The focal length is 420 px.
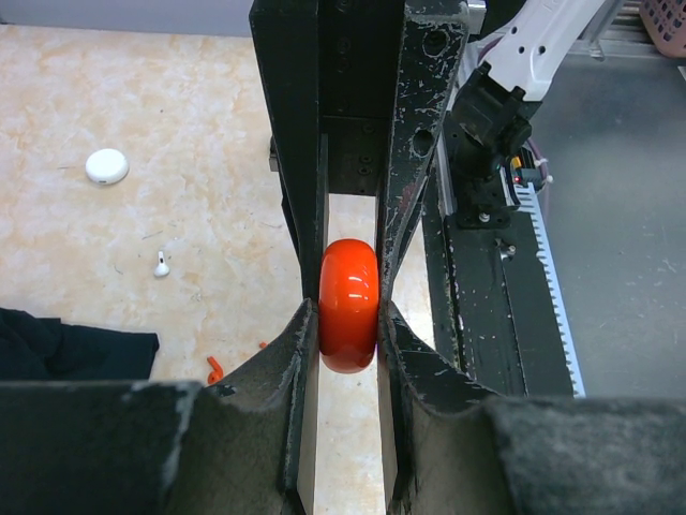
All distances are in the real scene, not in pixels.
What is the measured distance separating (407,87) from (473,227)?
41.4 cm

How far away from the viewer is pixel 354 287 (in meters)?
0.134

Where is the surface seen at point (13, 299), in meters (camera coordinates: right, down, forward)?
(-0.367, 0.046, 0.453)

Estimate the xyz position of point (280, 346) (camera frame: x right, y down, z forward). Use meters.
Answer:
(-0.017, 0.021, 0.102)

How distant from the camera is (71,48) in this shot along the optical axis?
636mm

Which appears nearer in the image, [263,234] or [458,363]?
[458,363]

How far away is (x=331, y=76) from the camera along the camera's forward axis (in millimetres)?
158

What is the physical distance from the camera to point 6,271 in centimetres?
46.6

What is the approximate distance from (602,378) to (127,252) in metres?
0.558

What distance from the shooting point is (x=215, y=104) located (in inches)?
23.74

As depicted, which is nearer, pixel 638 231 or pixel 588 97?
pixel 638 231

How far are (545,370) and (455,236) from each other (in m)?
0.185

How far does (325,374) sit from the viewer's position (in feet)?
1.449

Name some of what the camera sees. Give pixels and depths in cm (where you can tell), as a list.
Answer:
- table [193,129]: 57.9 cm
- round disc [107,165]: 52.1 cm
- partly hidden red earbud [214,372]
- white earbud [161,265]: 47.4 cm
- cut-off dark cloth [64,343]: 41.4 cm
- orange charging case [348,290]: 13.3 cm

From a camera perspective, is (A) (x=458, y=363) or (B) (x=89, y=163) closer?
(A) (x=458, y=363)

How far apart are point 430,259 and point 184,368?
1.000ft

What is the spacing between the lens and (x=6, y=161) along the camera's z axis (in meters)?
0.534

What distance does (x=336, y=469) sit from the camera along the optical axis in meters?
0.401
